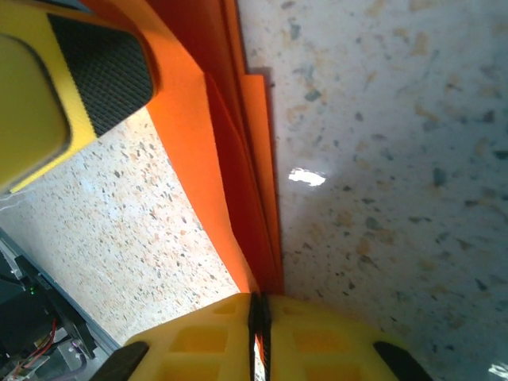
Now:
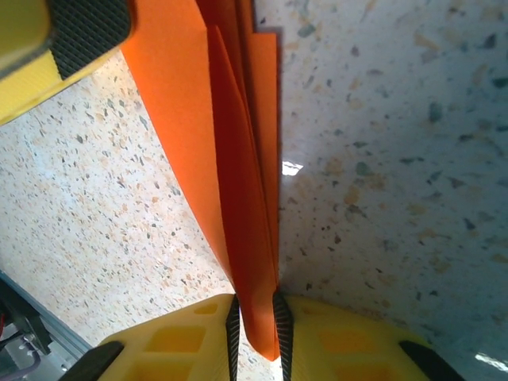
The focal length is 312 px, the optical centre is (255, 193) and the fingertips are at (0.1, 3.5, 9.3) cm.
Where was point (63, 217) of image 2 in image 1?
[104, 239]
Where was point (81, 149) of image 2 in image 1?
[118, 182]
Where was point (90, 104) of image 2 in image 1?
[125, 145]
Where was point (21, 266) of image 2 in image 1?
[70, 278]
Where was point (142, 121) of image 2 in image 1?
[169, 163]
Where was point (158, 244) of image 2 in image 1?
[187, 272]
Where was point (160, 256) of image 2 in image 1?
[189, 283]
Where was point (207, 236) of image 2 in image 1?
[229, 270]
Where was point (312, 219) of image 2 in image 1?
[326, 264]
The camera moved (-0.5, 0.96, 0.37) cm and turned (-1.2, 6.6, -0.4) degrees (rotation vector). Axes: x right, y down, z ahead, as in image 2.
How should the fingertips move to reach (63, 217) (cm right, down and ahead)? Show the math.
Same point in image 1: (104, 239)
Lens distortion: small
With the camera's turn undone = (104, 239) rotated by (1.2, -6.6, 0.4) degrees = (57, 234)
Parallax in y = 234 - 217 = 17 px
Pixels from centre = 234 - 193 = 41 px
Depth = (focal length × move down - pixels from centre × move ahead) / parallax = (312 × 0.96 - 41 × 0.37) / 17 = (299.52 - 15.17) / 17 = 284.35 / 17 = 16.7 cm
Right of the camera = (x - centre x) × depth / focal length = (63 - 255) × 16.7 / 312 = -10.3 cm
Down from the camera = (y - centre y) × depth / focal length = (217 - 193) × 16.7 / 312 = 1.3 cm
From the fingertips = (right, down, depth) - fingertips = (-10.3, 1.3, 16.7) - (0.1, 3.5, 9.3) = (-10.4, -2.2, 7.4) cm
Between the fingers? no
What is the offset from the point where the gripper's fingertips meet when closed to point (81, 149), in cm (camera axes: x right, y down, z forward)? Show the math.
Same point in image 1: (118, 182)
Lens distortion: small
With the camera's turn undone = (118, 182) rotated by (1.2, -6.6, 0.4) degrees = (73, 173)
Parallax in y = 173 - 149 = 24 px
Pixels from centre = 173 - 193 = -20 px
Depth = (focal length × move down - pixels from centre × move ahead) / parallax = (312 × 0.96 - (-20) × 0.37) / 24 = (299.52 - (-7.4)) / 24 = 306.92 / 24 = 12.8 cm
Right of the camera = (x - centre x) × depth / focal length = (81 - 255) × 12.8 / 312 = -7.1 cm
Down from the camera = (y - centre y) × depth / focal length = (149 - 193) × 12.8 / 312 = -1.8 cm
From the fingertips = (right, down, depth) - fingertips = (-7.1, -1.8, 12.8) - (0.1, 3.5, 9.3) = (-7.2, -5.3, 3.5) cm
Between the fingers? no
